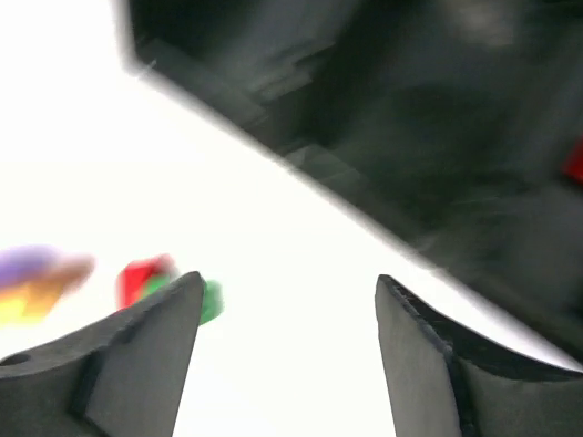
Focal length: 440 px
the surface at column 406, row 0 further from lens than the surface at column 275, row 292
A: No B: Yes
A: No
In this photo, does the surface at column 480, row 8 lie less than 60 cm from the point the shot was taken from?
A: No B: Yes
B: Yes
What is the distance between the surface at column 406, row 0 and the surface at column 203, row 50, measured point to point?
A: 5 cm B: 14 cm C: 9 cm
B: 14 cm
Could you check which is nearer to the camera, the surface at column 47, row 62 or the surface at column 419, row 323?
A: the surface at column 47, row 62 B: the surface at column 419, row 323
B: the surface at column 419, row 323
Which has the larger depth value, the surface at column 203, row 50 or the surface at column 531, row 228?
A: the surface at column 203, row 50 B: the surface at column 531, row 228
A: the surface at column 203, row 50
Estimate, in the real 3D scene, the distance from the surface at column 480, row 8 to the surface at column 419, row 323.
A: 25 cm B: 16 cm
A: 25 cm
If you measured straight from the surface at column 47, row 62 to the surface at column 275, row 292 with a ruler, what would you get?
A: 26 cm B: 54 cm C: 114 cm D: 12 cm
A: 26 cm
